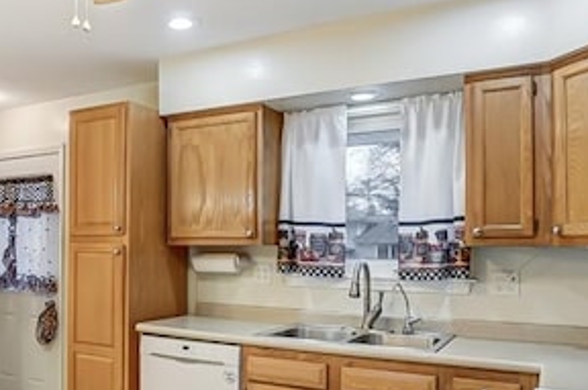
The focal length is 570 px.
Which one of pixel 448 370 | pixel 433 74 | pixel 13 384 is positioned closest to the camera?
pixel 448 370

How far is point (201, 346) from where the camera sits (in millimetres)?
2900

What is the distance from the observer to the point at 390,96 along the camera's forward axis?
3.24 meters

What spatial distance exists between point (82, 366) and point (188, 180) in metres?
1.31

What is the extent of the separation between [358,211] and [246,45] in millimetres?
1131

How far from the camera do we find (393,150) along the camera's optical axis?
10.9 ft

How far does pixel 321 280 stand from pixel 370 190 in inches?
22.8

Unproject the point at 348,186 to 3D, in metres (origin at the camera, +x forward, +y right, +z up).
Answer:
(3.38, 0.28, 0.03)

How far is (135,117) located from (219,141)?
511 mm

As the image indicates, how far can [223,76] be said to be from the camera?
3.34 m

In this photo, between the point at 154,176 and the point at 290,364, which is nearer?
the point at 290,364

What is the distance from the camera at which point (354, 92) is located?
3.14 metres

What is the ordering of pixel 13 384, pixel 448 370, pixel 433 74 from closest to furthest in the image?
1. pixel 448 370
2. pixel 433 74
3. pixel 13 384

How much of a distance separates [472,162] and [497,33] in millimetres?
570

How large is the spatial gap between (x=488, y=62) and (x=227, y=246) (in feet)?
5.61

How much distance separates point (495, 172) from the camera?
2810 millimetres

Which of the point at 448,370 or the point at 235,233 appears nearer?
the point at 448,370

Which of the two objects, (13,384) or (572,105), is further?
(13,384)

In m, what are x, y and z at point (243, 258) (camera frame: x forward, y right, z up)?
(3.55, -0.33, -0.41)

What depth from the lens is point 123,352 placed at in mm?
3081

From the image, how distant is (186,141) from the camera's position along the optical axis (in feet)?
11.2

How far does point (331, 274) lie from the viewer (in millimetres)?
3292

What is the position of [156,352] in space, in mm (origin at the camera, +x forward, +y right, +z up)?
(3001, -772, -877)
